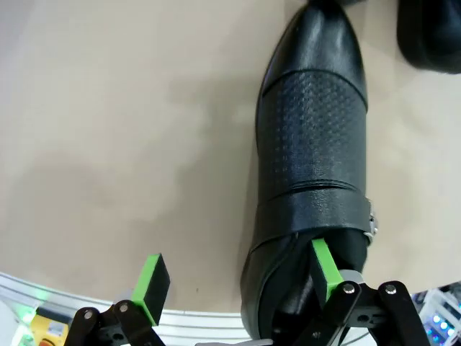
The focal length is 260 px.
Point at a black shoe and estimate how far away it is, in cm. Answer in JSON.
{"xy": [311, 112], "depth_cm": 14.9}
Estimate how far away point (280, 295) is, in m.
0.131
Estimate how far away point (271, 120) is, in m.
0.163
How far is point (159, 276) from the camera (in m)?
0.122
